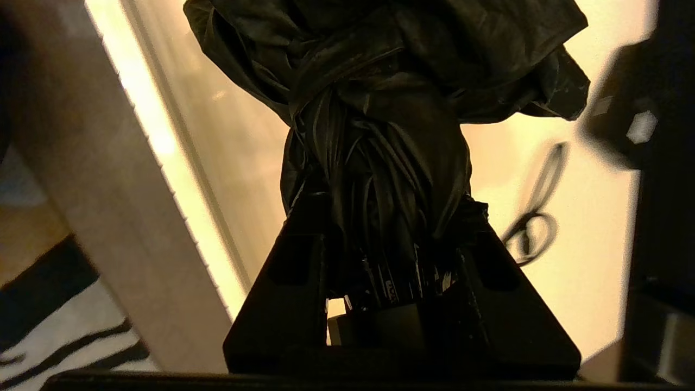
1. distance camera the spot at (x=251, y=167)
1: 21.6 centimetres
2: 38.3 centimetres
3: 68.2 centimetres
2
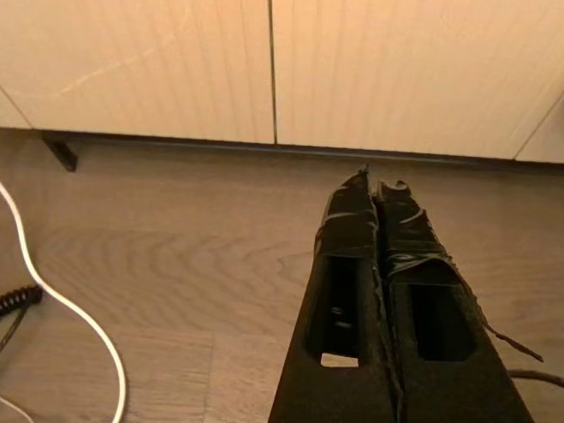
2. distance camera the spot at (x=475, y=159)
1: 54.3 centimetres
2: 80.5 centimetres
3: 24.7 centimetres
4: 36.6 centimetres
2
